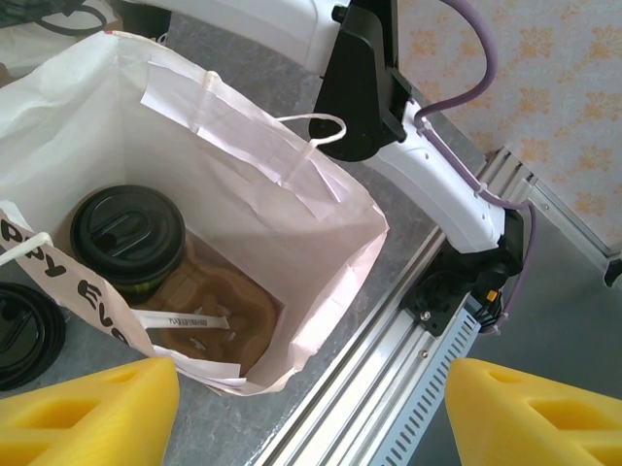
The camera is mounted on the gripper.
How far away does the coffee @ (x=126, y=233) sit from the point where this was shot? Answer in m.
About 0.309 metres.
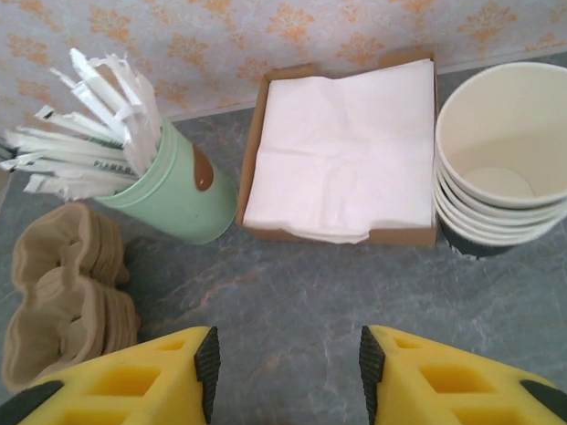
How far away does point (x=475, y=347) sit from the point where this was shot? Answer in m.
About 0.324 metres.
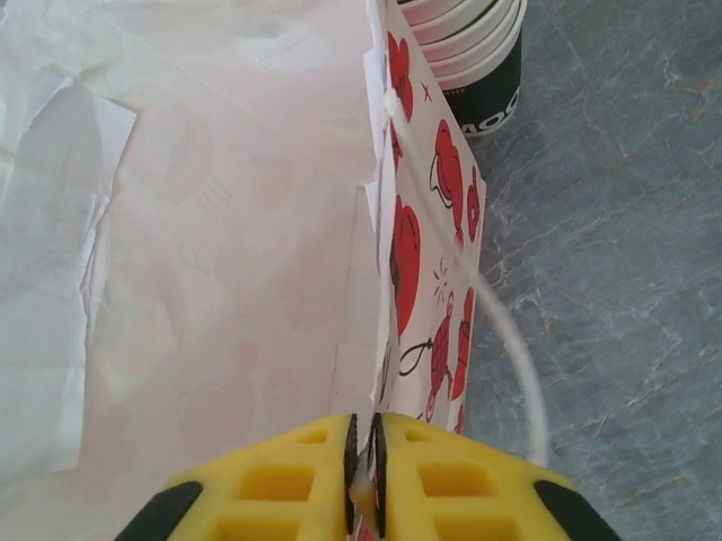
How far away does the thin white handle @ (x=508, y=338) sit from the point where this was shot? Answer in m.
About 0.317 metres.
